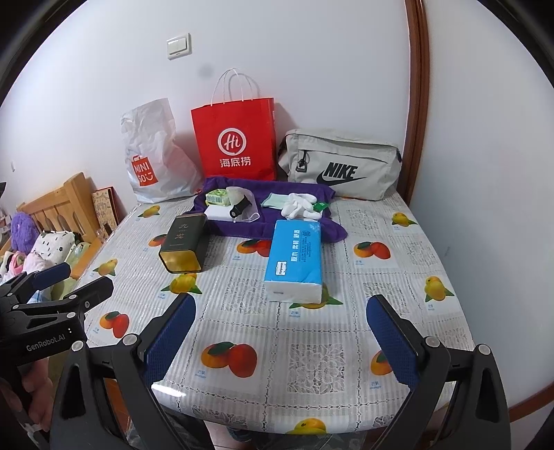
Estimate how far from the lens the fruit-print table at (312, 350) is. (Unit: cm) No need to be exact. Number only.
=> 27
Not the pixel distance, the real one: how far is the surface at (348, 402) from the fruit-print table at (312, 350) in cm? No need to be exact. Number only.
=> 10
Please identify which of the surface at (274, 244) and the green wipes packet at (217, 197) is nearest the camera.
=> surface at (274, 244)
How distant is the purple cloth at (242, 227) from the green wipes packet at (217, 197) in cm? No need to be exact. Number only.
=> 12
